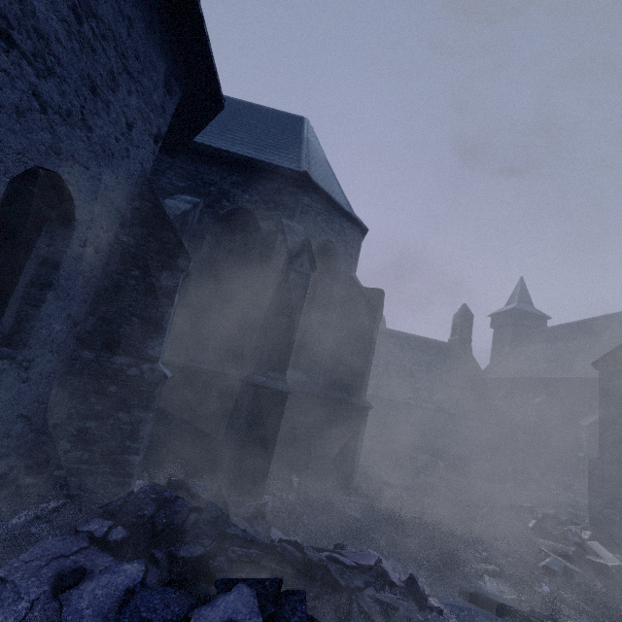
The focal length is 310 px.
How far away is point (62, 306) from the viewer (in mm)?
4023

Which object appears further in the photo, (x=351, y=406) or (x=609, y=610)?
(x=351, y=406)

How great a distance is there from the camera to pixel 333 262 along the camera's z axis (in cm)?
898

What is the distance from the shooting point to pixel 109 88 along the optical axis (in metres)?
3.93

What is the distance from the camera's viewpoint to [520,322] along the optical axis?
111 feet

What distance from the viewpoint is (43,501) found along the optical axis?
381 centimetres

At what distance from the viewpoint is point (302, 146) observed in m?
9.62

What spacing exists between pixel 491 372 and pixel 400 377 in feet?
48.7

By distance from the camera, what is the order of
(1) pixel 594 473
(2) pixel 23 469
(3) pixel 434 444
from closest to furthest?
1. (2) pixel 23 469
2. (1) pixel 594 473
3. (3) pixel 434 444

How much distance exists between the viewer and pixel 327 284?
8.94m

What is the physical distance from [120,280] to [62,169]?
163 centimetres

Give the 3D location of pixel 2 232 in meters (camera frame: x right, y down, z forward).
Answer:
(-3.22, -0.82, 3.24)

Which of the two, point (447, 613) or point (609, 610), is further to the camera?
point (609, 610)

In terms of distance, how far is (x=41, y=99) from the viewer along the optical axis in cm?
310

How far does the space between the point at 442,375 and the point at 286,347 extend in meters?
21.8

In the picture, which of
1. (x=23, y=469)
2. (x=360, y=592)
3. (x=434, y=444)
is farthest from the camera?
(x=434, y=444)

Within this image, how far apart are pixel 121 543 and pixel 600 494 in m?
10.3

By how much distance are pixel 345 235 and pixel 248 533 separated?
739 centimetres

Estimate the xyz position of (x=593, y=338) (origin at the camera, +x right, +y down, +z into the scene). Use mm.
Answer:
(21944, 2153, 24172)

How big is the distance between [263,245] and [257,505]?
549 cm

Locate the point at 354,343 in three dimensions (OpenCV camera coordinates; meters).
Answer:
(1.19, 0.90, 8.58)

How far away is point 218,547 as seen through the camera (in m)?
3.28

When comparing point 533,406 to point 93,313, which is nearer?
point 93,313
